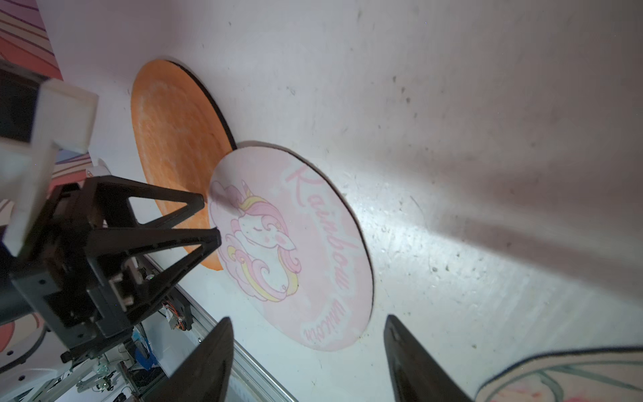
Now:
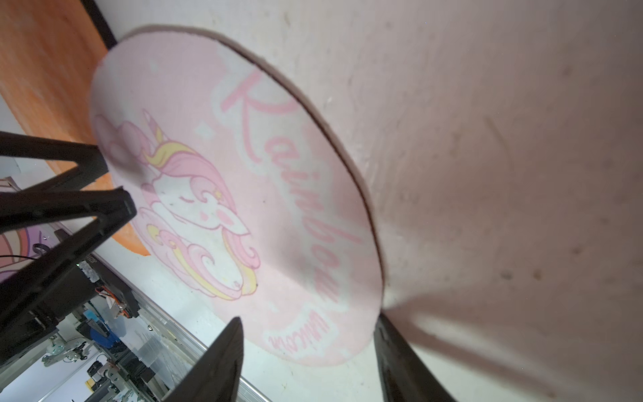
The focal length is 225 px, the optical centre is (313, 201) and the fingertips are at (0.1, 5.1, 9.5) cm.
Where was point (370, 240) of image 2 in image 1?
[362, 246]
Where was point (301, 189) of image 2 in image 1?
[326, 220]
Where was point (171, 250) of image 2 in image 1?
[240, 265]
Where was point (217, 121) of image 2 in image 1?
[282, 186]
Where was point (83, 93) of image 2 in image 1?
[208, 168]
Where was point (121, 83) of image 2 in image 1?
[234, 165]
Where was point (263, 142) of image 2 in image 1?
[306, 197]
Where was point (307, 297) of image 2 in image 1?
[331, 289]
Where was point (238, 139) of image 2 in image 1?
[293, 195]
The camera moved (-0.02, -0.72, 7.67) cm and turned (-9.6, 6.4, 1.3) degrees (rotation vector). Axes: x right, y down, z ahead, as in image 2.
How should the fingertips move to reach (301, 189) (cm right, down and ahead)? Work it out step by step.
Same point in image 1: (326, 220)
Lens distortion: small
Without the rotation = (326, 220) rotated by (9.6, -6.4, -1.3) degrees = (301, 182)
Shift in y = 182 − 189 = -7 px, too small to triangulate
Estimated depth ≈ 8.4 cm
Right of the camera = (x − centre x) × depth / focal length = (301 − 313) × 8.4 / 225 = -0.4 cm
Down from the camera = (y − centre y) × depth / focal length = (189 − 201) × 8.4 / 225 = -0.4 cm
From the fingertips = (right, down, depth) − fingertips = (-0.4, -0.4, 8.4) − (0.1, 5.1, 9.5) = (-0.5, -5.5, -1.1) cm
Is that point where the fingertips would close? no
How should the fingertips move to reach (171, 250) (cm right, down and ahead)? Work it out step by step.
Same point in image 1: (240, 265)
Lens distortion: small
Without the rotation = (240, 265) rotated by (9.6, -6.4, -1.3) degrees = (215, 229)
Shift in x = 215 − 171 = 44 px
Pixels from centre = 215 − 313 = -98 px
Depth = (focal length × move right − pixels from centre × move ahead) / shift = (225 × (-0.02) − (-98) × 7.67) / 44 = (-4.5 − (-751.66)) / 44 = 747.16 / 44 = 17.0 cm
Right of the camera ≈ -10.7 cm
Down from the camera ≈ 3.5 cm
From the fingertips = (right, down, depth) − fingertips = (-10.7, 3.5, 17.0) − (0.1, 5.1, 9.5) = (-10.8, -1.6, 7.5) cm
Is that point where the fingertips would close? no
